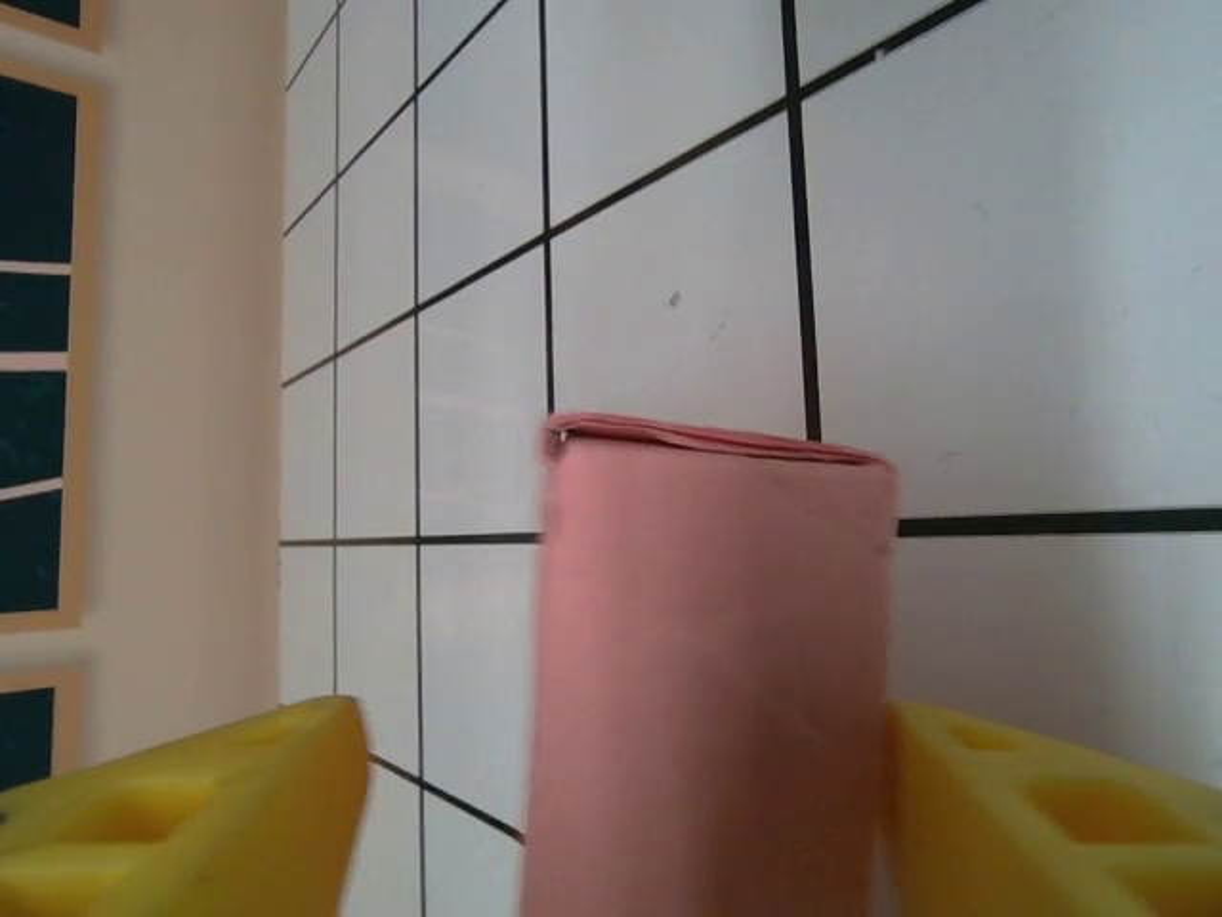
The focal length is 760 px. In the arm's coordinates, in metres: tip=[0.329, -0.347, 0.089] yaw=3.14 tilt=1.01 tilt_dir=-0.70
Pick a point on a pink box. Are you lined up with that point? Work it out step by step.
Pink box: pixel (715, 652)
Spot straight below the gripper: (618, 737)
Offset right in the image: about 0.014 m
Offset up in the image: about 0.012 m
Image right, in the arm's axes = (cos(yaw), sin(yaw)) = (cos(3.14), sin(3.14)) = (-1.000, 0.002)
Image up, in the arm's axes = (-sin(yaw), cos(yaw)) = (-0.002, -1.000)
Move = offset right * image right + offset up * image up = 0.014 * (-1.000, 0.002) + 0.012 * (-0.002, -1.000) = (-0.014, -0.012) m
Target = tip + move = (0.329, -0.347) + (-0.014, -0.012) = (0.315, -0.359) m
Distance to move = sqrt((-0.014)^2 + (-0.012)^2) = 0.018 m
Lined up (within 0.02 m)? 0.018 < 0.02, so yes
